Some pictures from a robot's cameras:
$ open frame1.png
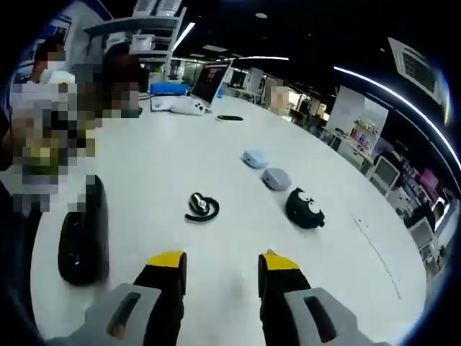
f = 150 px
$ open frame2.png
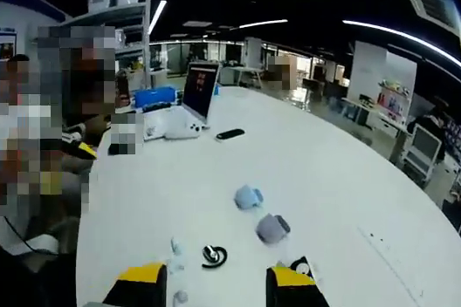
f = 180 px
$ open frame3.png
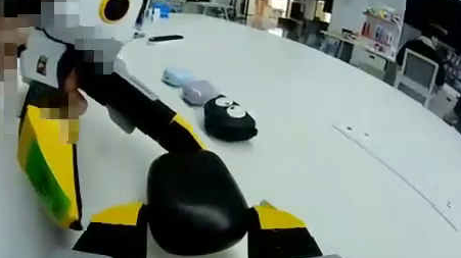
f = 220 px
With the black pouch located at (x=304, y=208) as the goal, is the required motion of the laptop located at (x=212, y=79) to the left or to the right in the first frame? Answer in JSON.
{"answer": "right"}
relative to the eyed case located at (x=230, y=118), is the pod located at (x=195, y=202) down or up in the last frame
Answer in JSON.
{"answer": "down"}
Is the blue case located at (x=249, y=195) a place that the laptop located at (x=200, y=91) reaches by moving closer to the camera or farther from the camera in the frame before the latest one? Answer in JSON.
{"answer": "closer"}
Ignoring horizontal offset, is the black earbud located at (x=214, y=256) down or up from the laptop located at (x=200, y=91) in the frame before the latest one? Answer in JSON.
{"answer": "down"}
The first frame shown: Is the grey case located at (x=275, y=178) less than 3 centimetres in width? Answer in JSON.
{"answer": false}
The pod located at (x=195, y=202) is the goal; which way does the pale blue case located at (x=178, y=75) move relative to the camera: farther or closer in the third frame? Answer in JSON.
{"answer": "closer"}
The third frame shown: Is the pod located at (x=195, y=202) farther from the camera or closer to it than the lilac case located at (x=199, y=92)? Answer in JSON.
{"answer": "closer"}
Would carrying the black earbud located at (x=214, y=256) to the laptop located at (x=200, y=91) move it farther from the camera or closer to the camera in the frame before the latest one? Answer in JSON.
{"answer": "farther"}
